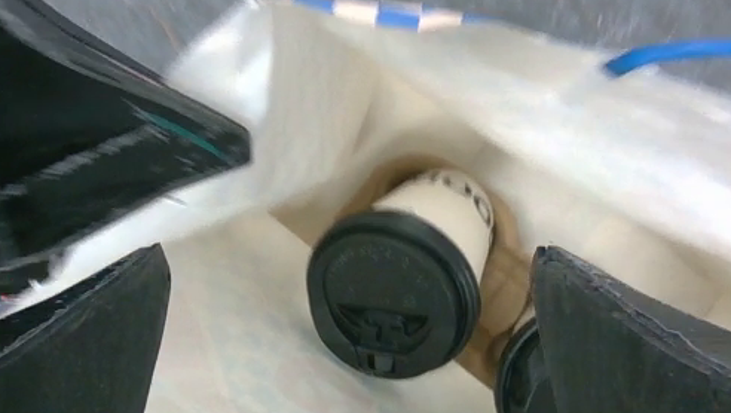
Q: How far does the surface at (x=398, y=364) lie from the point of view of this shot? I need it in mm. Number only.
A: 326
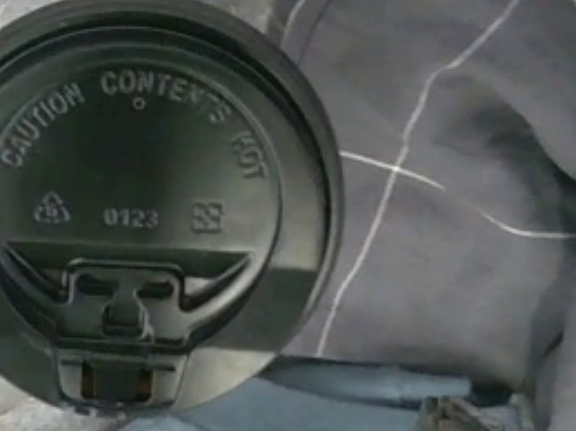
Q: How far does the surface at (x=61, y=241) lie from the point of view of this shot? I need it in mm. Number only.
A: 188
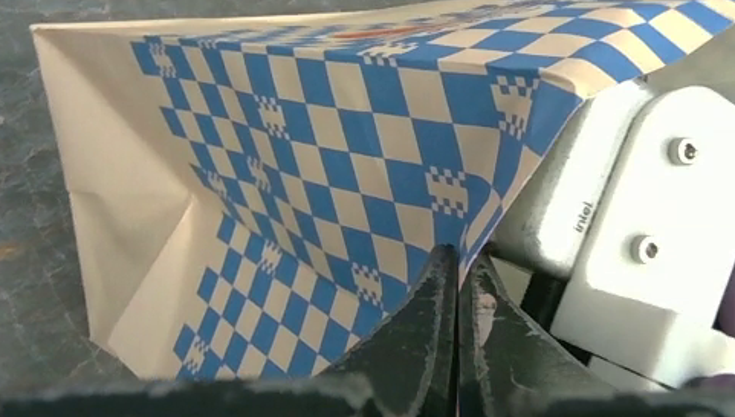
Q: How far does the surface at (x=705, y=304) lie from the point of view of this shot? I need it in mm. Number only.
A: 118
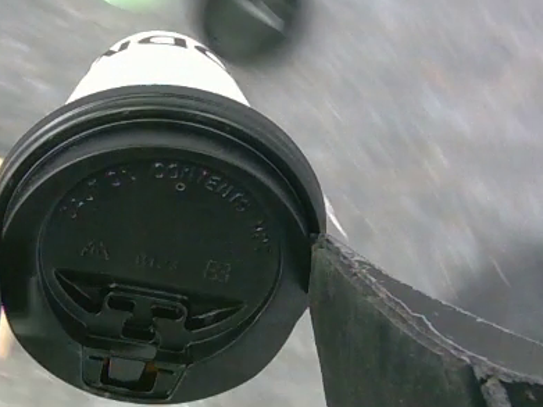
Q: How far does the surface at (x=356, y=300) lie from the point of view of this shot? I need it in mm. Number only.
A: 115
